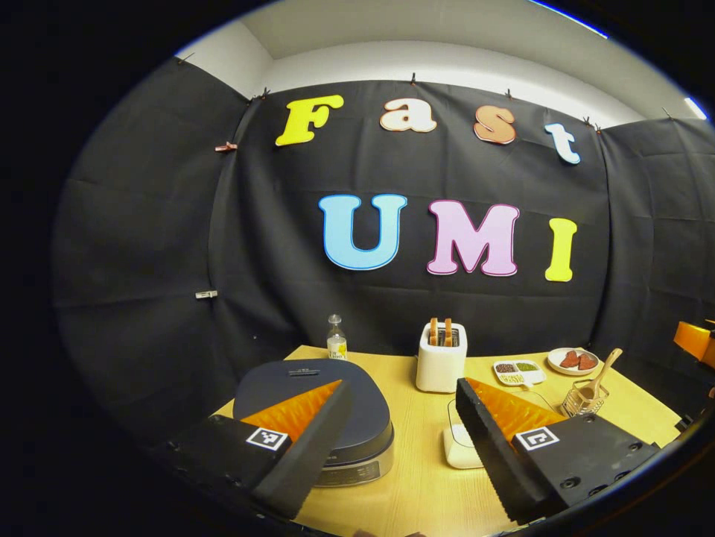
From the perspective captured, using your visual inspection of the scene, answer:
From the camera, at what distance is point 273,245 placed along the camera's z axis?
908mm

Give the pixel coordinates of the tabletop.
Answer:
(412, 485)

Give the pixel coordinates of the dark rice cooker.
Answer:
(363, 416)

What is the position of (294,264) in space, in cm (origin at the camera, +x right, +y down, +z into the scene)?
(-24.6, -1.8, 90.1)

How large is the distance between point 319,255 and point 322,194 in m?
0.273

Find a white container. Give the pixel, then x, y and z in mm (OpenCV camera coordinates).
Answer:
[458,447], at (170, 397, 304)

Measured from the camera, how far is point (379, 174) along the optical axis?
0.856 m

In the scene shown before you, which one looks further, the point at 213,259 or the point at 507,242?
the point at 213,259

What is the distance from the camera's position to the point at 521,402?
7.8cm

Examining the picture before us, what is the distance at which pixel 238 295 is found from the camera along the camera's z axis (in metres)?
0.944

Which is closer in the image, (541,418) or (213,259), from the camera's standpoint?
(541,418)

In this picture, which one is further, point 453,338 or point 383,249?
point 383,249

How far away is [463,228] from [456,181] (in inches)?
8.57

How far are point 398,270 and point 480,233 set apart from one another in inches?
13.94

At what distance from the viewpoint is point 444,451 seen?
30.5 cm

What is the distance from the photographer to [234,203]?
962 mm

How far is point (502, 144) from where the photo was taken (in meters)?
0.764

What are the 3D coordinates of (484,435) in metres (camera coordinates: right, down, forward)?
(0.048, 0.080, 0.064)

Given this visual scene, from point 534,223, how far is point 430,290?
54.4cm

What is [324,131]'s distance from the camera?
2.893 feet
